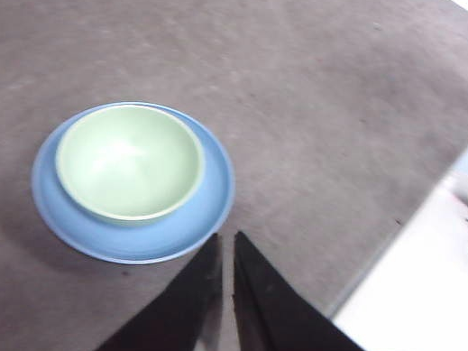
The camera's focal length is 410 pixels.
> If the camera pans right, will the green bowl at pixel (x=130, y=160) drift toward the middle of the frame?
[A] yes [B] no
B
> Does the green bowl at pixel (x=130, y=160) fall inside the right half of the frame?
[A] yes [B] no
B
